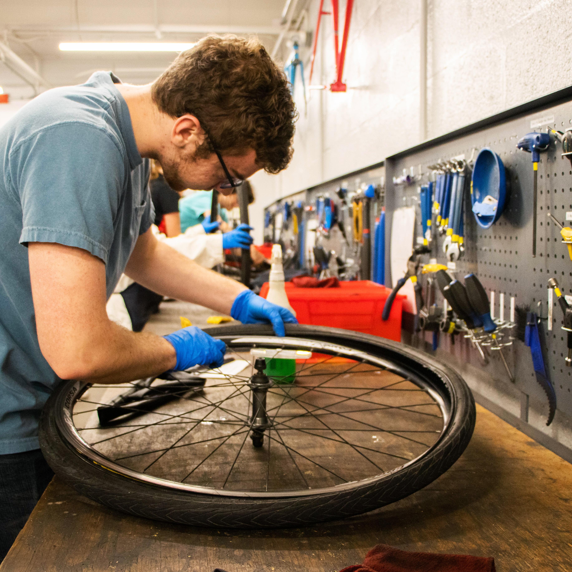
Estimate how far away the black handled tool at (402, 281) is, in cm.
166.7
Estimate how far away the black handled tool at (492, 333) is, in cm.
120.0
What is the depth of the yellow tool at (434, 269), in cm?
140.0
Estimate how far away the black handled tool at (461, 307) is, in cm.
122.2
